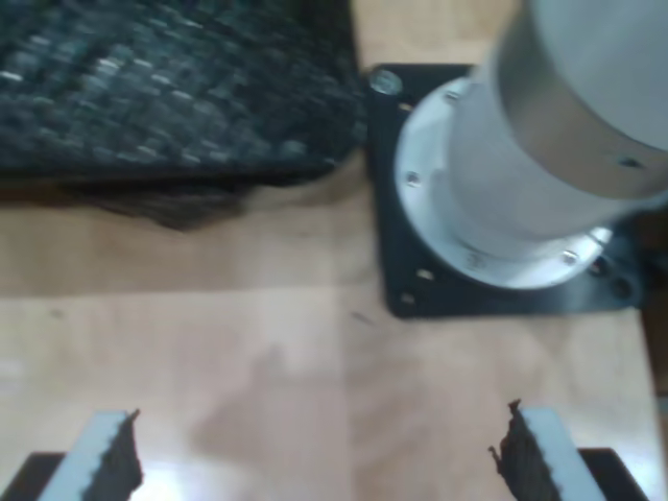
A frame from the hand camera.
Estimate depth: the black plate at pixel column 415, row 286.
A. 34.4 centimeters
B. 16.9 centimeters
A.
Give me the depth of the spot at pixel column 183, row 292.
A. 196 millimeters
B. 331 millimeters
B.
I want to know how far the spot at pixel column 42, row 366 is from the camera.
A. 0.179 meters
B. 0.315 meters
B.
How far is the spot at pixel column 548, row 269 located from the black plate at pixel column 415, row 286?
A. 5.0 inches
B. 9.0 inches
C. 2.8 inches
C.
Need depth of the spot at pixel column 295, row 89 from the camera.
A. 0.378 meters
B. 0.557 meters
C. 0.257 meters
C.
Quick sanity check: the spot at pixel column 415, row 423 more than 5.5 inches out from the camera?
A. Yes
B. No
A.
